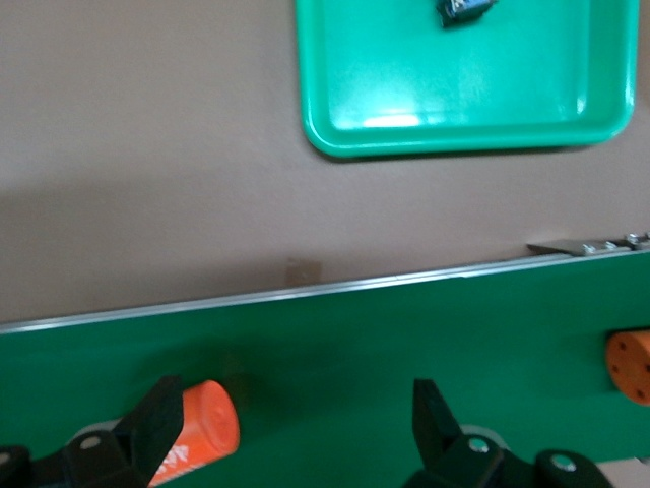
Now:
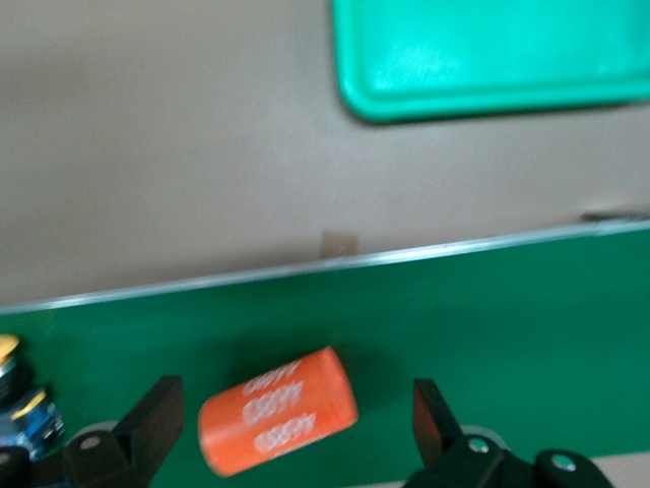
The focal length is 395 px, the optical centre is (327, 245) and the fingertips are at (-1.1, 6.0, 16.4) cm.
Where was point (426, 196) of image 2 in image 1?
[385, 227]
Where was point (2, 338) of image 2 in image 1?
out of view
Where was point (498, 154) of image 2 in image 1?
[450, 189]
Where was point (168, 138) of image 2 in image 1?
[142, 168]
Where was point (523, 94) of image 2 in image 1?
[471, 138]
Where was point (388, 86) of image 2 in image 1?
[351, 127]
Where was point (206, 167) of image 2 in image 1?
[178, 195]
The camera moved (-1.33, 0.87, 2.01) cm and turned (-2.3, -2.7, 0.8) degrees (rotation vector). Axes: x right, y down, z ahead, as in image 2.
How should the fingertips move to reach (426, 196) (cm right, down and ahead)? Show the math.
In image 1: (385, 227)
Lens distortion: small
Without the rotation = (385, 227) rotated by (2.3, 2.7, -0.8) degrees = (404, 210)
Shift in x = 404 - 426 = -22 px
Pixels from centre = 404 - 327 = 77 px
Depth = (focal length * move right - pixels from centre * move ahead) / shift = (395 * (-1.33) - 77 * 2.01) / (-22) = (-525.35 - 154.77) / (-22) = -680.12 / (-22) = 30.9 cm
Right of the camera = (x - centre x) * depth / focal length = (426 - 327) * 30.9 / 395 = 7.7 cm
Down from the camera = (y - centre y) * depth / focal length = (196 - 245) * 30.9 / 395 = -3.8 cm
From the fingertips = (right, down, depth) - fingertips = (7.7, -3.8, 30.9) - (-1.1, 6.0, 16.4) = (8.8, -9.8, 14.5) cm
Between the fingers? no
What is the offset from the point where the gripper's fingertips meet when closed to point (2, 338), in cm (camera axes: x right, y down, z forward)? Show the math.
In image 1: out of view, so can't triangulate
Depth ≈ 24.4 cm
Right of the camera ≈ -20.4 cm
Down from the camera ≈ 5.8 cm
From the fingertips = (right, down, depth) - fingertips = (-20.4, 5.8, 24.4) - (-1.1, 6.0, 16.4) = (-19.3, -0.2, 8.0) cm
Between the fingers? no
